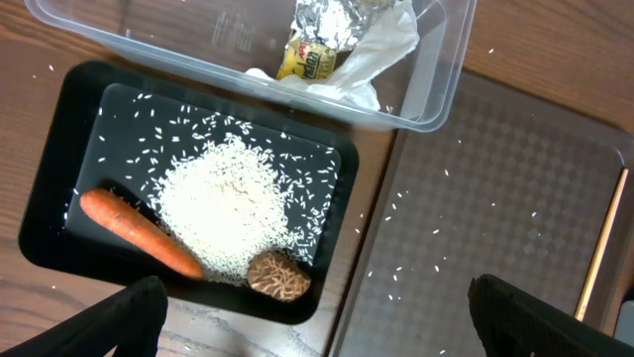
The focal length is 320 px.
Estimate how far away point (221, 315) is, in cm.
33.8
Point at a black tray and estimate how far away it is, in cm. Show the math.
Location: (69, 246)
Edges: (42, 155), (335, 240)
Apparent size = √((335 - 42)² + (240 - 155)²) = 305 px
True size ≈ 27.9 cm
Distance = focal length · true size / apparent size = 320 · 27.9 / 305 = 29.3 cm
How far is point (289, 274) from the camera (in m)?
0.319
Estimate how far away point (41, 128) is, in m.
0.316
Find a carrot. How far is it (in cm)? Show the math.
Location: (109, 211)
Edges: (83, 194), (203, 274)
Apparent size = √((203 - 83)² + (274 - 194)²) = 144 px
True size ≈ 13.3 cm
Distance = focal length · true size / apparent size = 320 · 13.3 / 144 = 29.6 cm
